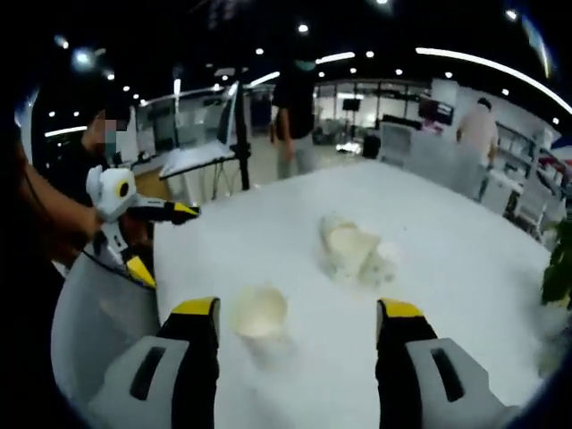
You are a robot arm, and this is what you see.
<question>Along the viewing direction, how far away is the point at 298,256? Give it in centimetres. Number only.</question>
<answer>38.7</answer>
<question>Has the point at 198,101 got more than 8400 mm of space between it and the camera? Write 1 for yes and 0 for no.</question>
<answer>0</answer>
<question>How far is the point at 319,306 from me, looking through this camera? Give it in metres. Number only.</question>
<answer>0.284</answer>
